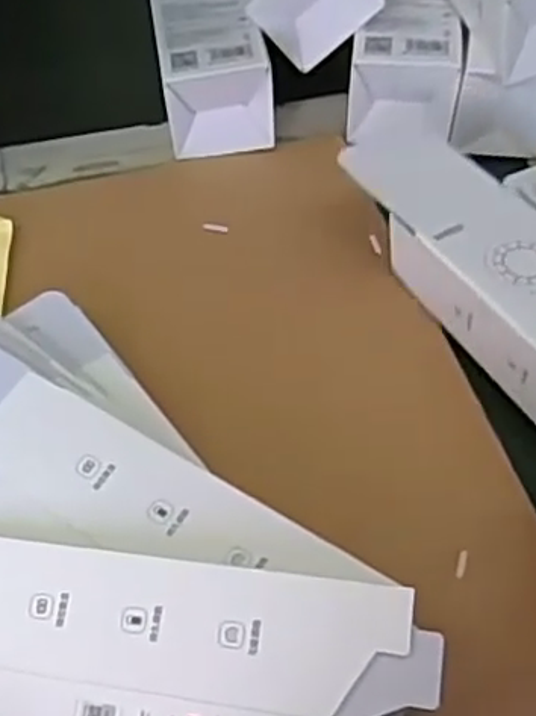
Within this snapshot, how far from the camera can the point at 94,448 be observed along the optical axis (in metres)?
0.427

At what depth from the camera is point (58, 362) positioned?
0.462 m

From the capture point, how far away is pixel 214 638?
1.210 ft

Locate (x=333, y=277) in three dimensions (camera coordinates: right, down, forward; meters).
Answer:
(0.038, -0.046, 0.543)

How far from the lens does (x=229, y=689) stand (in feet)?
1.181

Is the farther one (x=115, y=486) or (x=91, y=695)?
(x=115, y=486)

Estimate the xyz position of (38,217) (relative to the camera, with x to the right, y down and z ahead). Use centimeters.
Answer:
(-14.0, -8.6, 55.1)

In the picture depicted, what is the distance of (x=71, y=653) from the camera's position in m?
0.374

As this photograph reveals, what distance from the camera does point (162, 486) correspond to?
16.42 inches

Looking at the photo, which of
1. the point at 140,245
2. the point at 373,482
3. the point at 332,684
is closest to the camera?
the point at 332,684

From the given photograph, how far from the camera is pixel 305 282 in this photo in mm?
540

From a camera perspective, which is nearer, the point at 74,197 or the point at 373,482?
the point at 373,482

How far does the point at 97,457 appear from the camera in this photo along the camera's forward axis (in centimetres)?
42.4

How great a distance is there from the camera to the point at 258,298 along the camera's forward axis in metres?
0.530

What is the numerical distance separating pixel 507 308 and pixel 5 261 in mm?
282

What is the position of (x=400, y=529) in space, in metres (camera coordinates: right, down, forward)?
(0.065, 0.086, 0.453)

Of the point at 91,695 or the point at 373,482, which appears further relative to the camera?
the point at 373,482

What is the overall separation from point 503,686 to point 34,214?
0.372 m

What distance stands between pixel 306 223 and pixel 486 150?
5.50 inches

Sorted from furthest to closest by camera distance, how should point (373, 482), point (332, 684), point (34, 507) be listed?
point (373, 482)
point (34, 507)
point (332, 684)

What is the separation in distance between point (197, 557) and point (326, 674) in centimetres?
7.8

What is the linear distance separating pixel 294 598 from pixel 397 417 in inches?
5.19
